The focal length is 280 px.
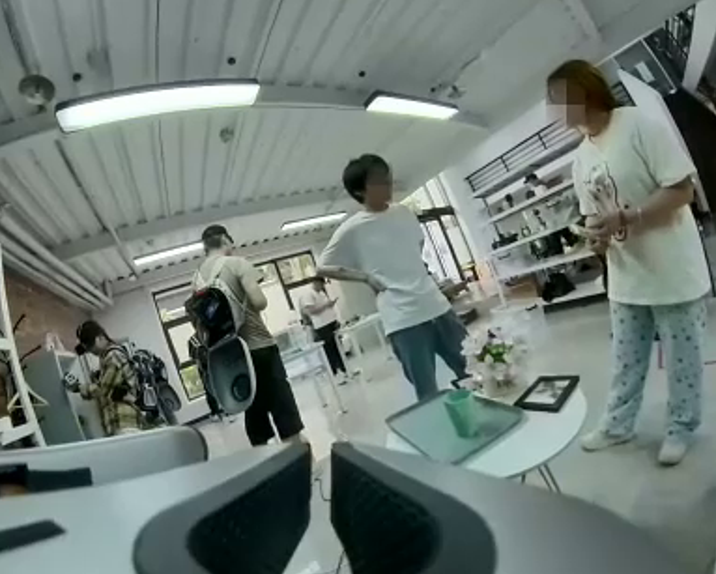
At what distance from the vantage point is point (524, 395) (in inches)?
25.21

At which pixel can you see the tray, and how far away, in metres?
(430, 432), 0.654 metres

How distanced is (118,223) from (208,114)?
1.84 metres

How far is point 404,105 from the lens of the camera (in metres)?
2.36

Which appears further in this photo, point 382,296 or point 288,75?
point 288,75

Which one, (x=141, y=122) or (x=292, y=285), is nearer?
(x=141, y=122)

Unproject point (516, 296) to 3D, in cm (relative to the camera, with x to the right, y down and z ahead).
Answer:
(217.9, 10.8, 370.0)

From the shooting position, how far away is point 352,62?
2060mm

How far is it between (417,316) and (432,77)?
106.80 inches

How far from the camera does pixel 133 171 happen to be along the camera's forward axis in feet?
6.67

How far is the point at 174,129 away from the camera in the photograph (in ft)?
6.19

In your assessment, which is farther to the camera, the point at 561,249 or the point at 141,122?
the point at 561,249

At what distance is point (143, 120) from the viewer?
5.328 feet

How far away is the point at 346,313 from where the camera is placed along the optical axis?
4919mm

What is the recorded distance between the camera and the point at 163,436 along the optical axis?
0.09 metres

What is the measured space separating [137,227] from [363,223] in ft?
10.13

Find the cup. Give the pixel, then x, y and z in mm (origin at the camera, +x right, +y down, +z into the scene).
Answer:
[462, 412], at (233, 268, 575)

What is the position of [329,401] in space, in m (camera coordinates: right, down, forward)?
(-0.310, 1.348, 3.168)

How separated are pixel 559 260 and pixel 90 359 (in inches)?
200.71
